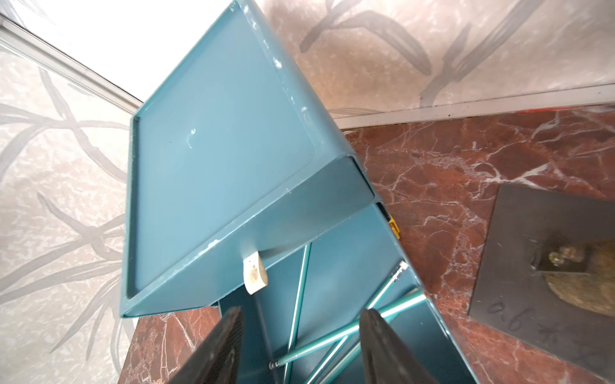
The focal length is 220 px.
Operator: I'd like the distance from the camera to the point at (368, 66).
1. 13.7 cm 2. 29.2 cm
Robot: 2
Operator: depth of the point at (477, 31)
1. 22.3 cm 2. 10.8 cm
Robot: 1
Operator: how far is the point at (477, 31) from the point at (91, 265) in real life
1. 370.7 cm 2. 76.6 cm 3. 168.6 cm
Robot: 2
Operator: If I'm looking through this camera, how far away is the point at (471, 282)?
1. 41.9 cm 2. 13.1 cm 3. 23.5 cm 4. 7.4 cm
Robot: 3
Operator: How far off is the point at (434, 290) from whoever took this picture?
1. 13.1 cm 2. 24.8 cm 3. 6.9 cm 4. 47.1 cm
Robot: 2
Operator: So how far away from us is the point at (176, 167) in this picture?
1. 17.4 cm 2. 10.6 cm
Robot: 1
